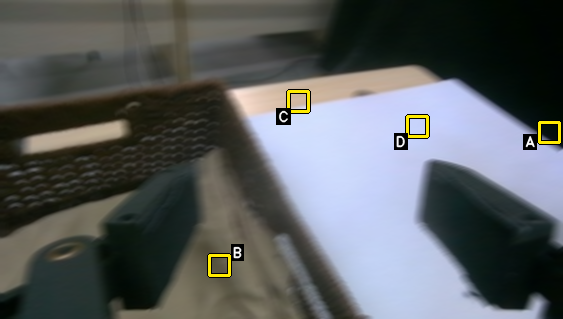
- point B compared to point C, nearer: Point B.
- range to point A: 1.00 metres.
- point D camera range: 0.50 metres.
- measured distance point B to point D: 0.42 metres.
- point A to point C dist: 1.02 metres.
